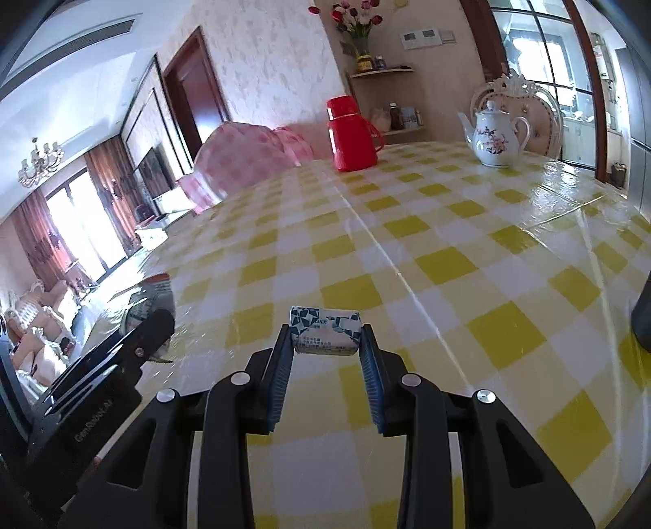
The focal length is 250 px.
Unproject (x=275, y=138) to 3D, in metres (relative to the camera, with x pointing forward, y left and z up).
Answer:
(1.323, 0.304, 0.783)

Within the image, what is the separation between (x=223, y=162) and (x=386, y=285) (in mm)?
1267

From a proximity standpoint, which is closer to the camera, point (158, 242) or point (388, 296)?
point (388, 296)

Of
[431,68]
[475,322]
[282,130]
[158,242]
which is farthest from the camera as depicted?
[158,242]

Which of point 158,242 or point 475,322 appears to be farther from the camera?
point 158,242

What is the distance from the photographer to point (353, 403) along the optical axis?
0.161 m

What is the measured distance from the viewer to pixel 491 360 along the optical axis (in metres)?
0.150

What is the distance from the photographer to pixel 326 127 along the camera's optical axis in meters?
1.274

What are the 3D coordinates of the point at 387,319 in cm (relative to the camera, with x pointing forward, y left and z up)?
(21.9, -5.5, -4.4)

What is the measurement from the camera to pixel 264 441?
148 mm

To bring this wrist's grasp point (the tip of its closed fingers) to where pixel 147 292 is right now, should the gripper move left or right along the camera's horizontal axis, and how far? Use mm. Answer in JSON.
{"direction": "left", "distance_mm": 119}

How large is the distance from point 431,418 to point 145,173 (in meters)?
4.644

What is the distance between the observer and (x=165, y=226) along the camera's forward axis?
8.881 feet

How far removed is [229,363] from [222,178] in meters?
1.215

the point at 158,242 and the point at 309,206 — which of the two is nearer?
the point at 309,206

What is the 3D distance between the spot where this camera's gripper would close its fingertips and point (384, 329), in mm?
95

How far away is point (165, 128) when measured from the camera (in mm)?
2151

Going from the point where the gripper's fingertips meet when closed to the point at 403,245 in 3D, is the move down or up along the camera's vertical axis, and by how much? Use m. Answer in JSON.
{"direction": "up", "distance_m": 0.069}

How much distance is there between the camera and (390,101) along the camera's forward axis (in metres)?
1.221

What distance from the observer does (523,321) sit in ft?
0.536

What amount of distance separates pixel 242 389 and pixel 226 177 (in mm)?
1341

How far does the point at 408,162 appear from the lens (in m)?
0.645

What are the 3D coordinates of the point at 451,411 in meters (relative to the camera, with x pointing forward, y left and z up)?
(0.061, -0.038, -0.043)

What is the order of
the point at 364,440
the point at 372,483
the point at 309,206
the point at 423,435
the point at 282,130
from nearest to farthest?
the point at 423,435 → the point at 372,483 → the point at 364,440 → the point at 309,206 → the point at 282,130

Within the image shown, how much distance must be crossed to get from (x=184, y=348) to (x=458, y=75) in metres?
1.629

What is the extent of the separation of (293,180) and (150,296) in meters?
0.759

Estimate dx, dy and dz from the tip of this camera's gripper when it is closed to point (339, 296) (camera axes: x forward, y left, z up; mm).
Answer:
(133, -13, 9)
